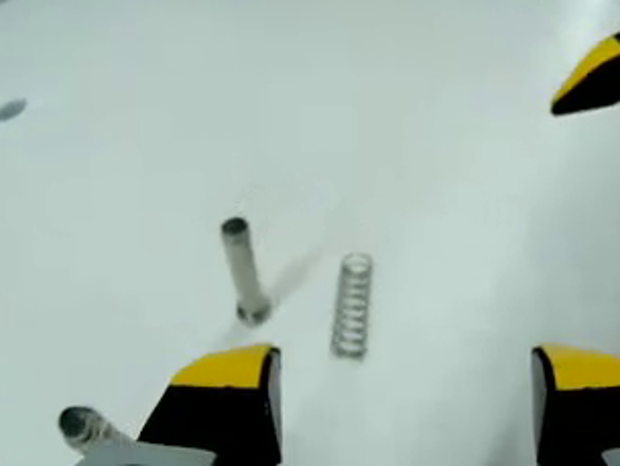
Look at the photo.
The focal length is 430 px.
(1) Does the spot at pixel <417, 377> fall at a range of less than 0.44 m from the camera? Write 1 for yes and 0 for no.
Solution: 1
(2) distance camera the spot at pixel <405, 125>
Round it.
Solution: 0.31 m
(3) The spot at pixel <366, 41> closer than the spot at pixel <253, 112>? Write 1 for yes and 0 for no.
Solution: 0
